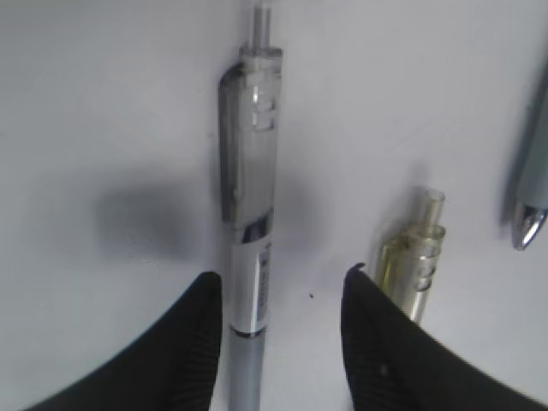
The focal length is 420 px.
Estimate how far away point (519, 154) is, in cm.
12.4
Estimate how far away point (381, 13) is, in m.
0.10
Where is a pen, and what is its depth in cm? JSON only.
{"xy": [250, 86], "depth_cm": 10.0}
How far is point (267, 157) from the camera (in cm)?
10.9
